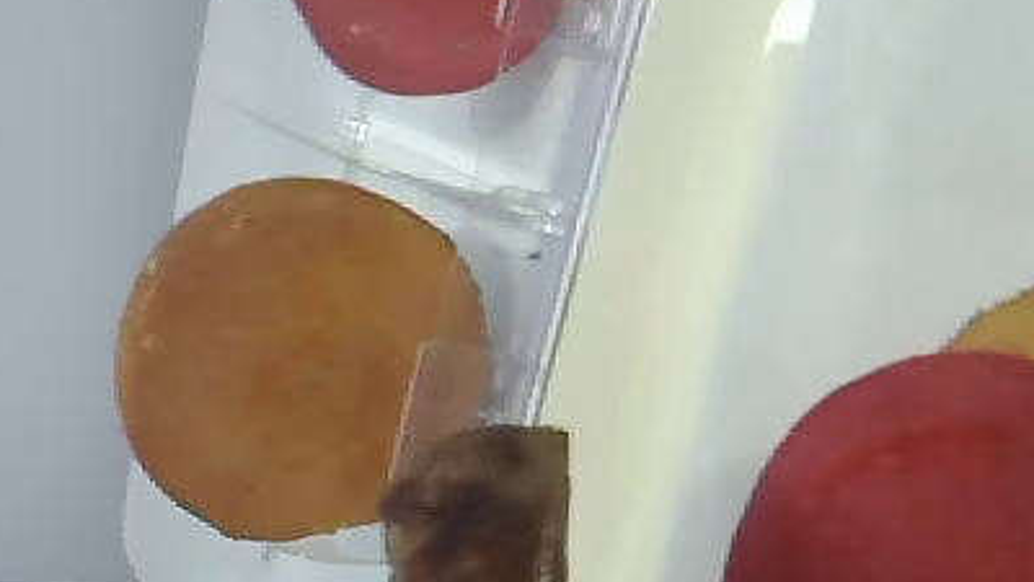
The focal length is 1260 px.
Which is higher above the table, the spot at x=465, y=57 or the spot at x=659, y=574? spot at x=465, y=57
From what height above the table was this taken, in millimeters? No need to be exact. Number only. 157
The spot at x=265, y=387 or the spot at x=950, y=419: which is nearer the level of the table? spot at x=950, y=419
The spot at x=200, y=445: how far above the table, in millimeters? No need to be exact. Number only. 79
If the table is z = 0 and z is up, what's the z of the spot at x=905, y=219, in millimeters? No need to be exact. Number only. 0
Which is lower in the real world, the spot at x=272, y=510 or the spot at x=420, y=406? spot at x=420, y=406
